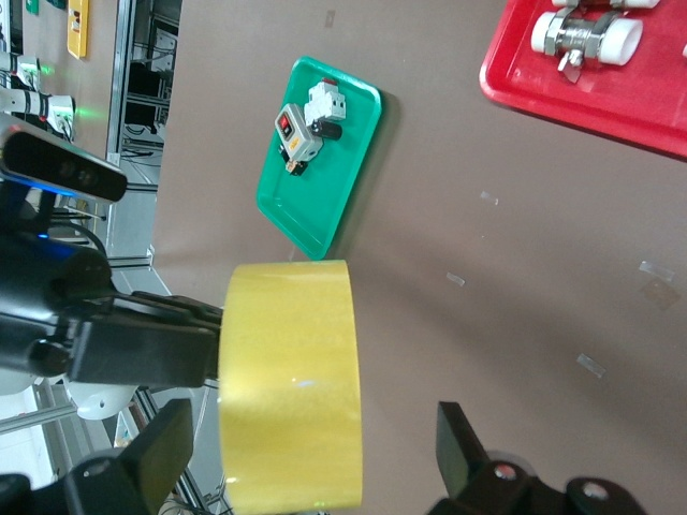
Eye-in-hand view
Question: How far from the camera would you say the spot at pixel (41, 70) is (centimetres)?
Answer: 280.8 centimetres

Question: Tell me how far into the scene the spot at pixel (260, 109) sits, measured from the camera. [centimetres]
Answer: 95.8 centimetres

Question: Let me know the depth of the tape at pixel (289, 386). [centimetres]
Answer: 14.7 centimetres

Question: what is distance of the spot at pixel (1, 191) to the camera
[centimetres]
Answer: 20.9 centimetres

Question: Please verify whether the lens is less than 94 centimetres from the spot at pixel (83, 88).
Answer: no

Question: So how far away from us is the spot at pixel (474, 251) in this picture (centimetres)?
Answer: 59.1 centimetres

Question: Please tell me the depth of the spot at pixel (259, 248) as seen from the camera. [centimetres]
Answer: 99.1 centimetres

